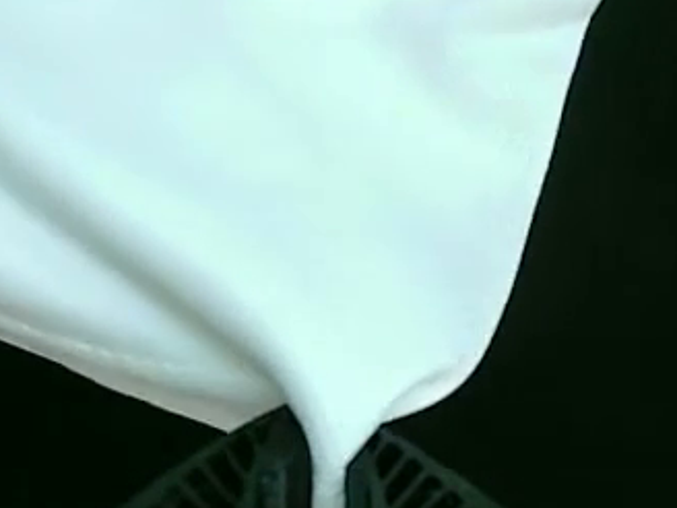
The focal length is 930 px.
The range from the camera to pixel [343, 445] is five inches.
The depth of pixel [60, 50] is seven inches.
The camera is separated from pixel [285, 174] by seven inches.
